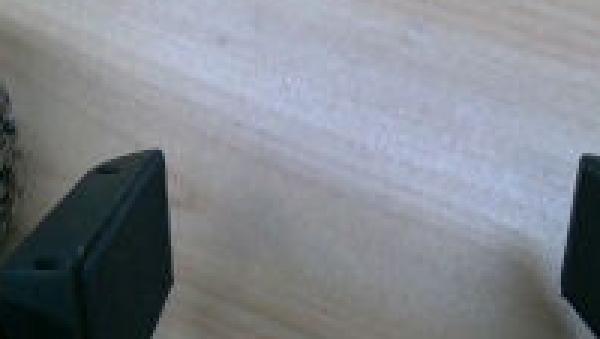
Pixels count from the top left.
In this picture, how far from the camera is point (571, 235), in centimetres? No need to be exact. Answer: 10 centimeters
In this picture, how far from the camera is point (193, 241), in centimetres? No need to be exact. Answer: 12 centimeters
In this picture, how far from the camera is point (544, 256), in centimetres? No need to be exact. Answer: 11 centimeters
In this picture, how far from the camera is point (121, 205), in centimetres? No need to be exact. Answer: 8 centimeters
